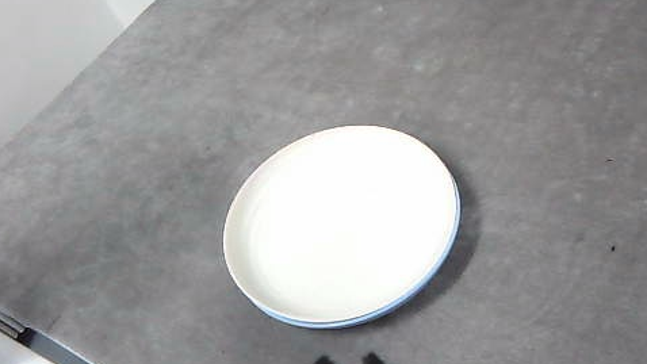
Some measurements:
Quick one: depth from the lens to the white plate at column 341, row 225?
535 millimeters
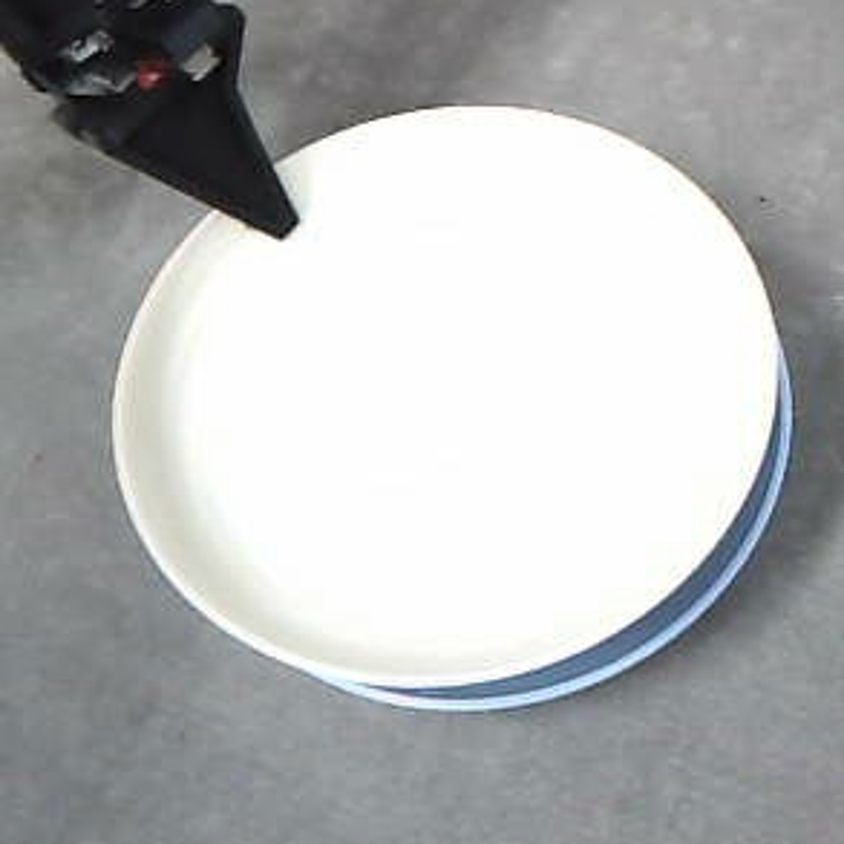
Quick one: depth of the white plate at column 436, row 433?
422 millimeters
